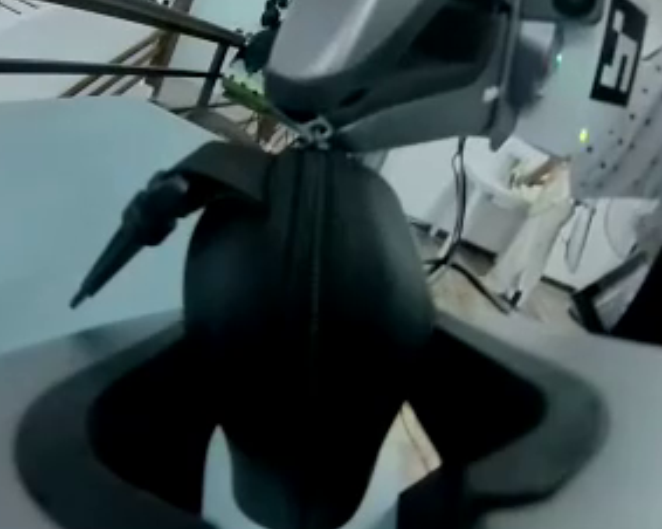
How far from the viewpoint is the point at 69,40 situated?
6.143 feet

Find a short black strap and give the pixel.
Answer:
(132, 230)

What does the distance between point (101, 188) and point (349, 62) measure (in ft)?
1.73

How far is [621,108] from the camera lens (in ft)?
0.49

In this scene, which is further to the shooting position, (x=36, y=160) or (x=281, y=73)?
(x=36, y=160)

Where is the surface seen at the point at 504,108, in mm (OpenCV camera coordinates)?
(85, -69, 148)

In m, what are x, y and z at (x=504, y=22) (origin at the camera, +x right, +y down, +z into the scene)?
(0.077, -0.096, 0.117)

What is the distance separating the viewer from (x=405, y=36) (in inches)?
3.06

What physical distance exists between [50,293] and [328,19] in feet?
1.21

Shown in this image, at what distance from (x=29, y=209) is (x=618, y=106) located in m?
0.56

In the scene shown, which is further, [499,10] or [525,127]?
[525,127]

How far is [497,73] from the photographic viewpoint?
13.2cm

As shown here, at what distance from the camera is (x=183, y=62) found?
381.1cm

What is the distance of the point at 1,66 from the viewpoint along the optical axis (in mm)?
499

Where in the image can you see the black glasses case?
[293,307]

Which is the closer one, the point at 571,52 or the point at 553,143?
the point at 571,52

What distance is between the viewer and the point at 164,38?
9.488ft

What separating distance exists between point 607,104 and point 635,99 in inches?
1.37

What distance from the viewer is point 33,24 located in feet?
4.97
